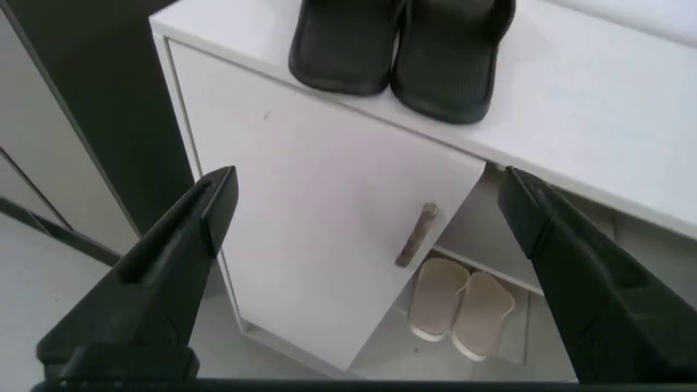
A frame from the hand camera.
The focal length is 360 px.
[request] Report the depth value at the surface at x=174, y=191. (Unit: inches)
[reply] The camera is 28.8in from the surface at x=174, y=191.
